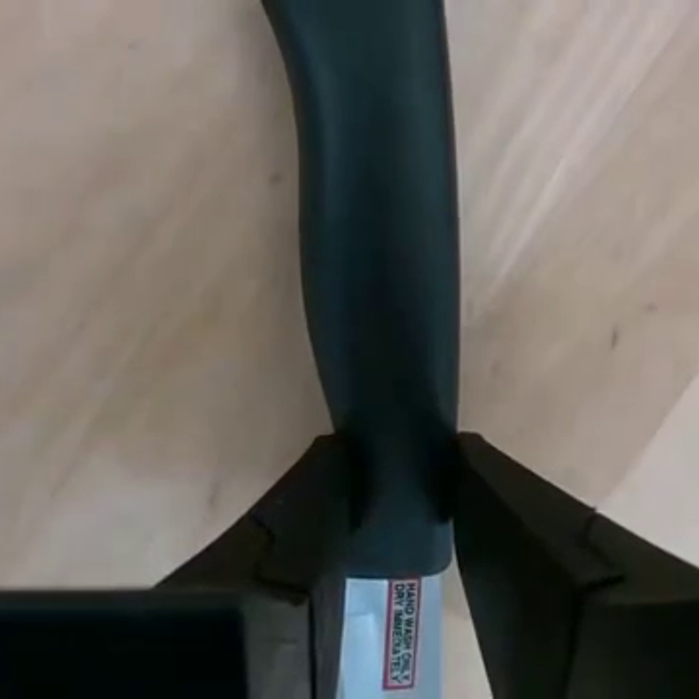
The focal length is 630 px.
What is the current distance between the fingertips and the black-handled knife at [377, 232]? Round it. It's 0.04 metres.
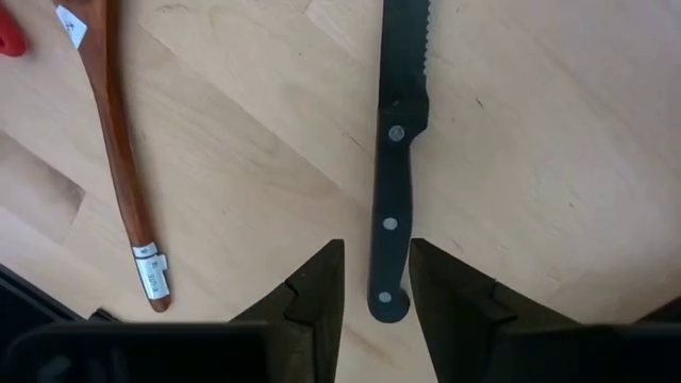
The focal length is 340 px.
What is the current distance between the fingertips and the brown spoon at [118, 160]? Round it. It's 0.14 metres.
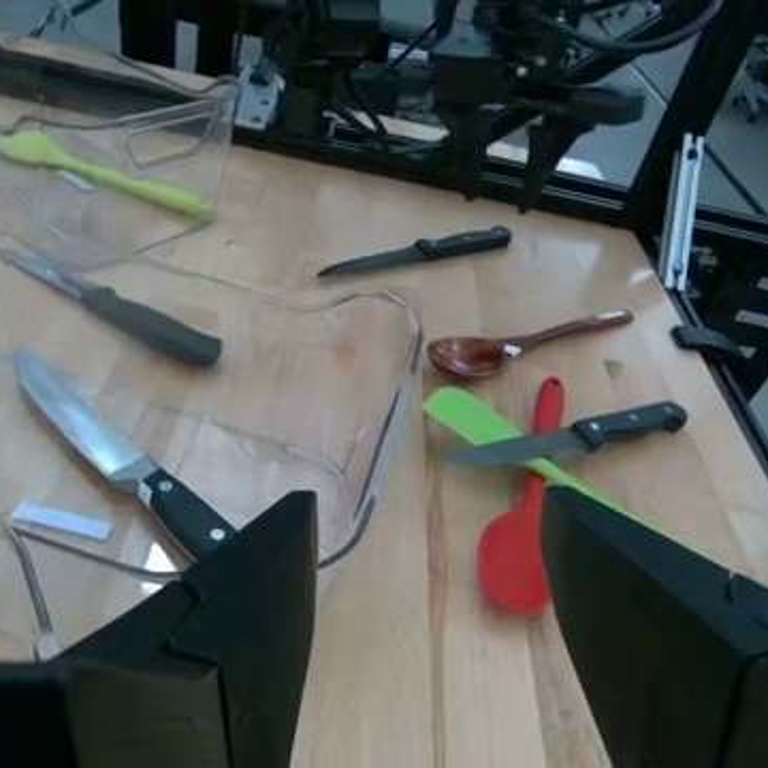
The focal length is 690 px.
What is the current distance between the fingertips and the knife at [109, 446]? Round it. It's 0.26 metres.
